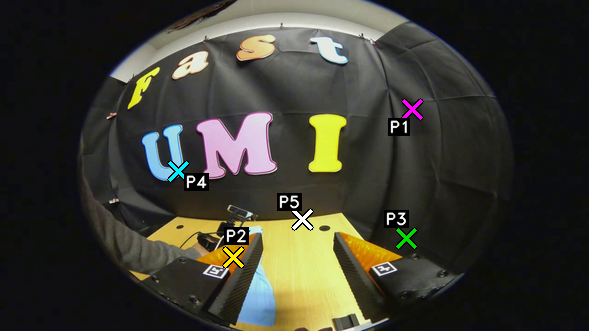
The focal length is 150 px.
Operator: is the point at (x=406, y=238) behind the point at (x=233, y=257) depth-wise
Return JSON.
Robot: {"value": true}
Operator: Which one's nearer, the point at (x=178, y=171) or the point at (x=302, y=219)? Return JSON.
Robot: {"value": "point at (x=178, y=171)"}
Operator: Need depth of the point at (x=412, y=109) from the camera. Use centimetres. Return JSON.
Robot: {"value_cm": 50.8}
